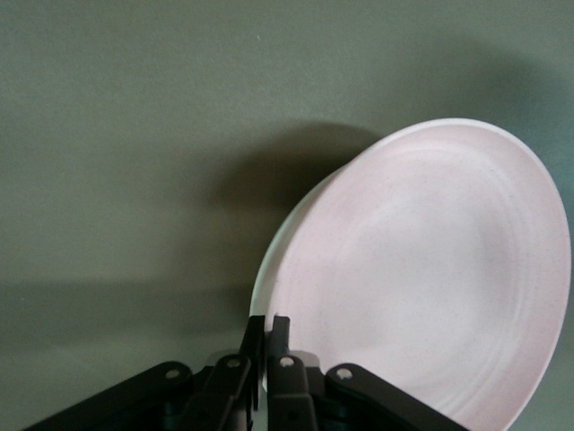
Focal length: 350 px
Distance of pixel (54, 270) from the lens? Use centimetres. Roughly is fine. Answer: 16 cm.
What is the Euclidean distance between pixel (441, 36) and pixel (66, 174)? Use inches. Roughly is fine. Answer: 9 in.
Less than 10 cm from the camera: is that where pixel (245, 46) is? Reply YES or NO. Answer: NO.
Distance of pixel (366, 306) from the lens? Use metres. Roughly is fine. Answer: 0.19 m.
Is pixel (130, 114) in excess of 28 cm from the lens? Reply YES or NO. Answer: NO.
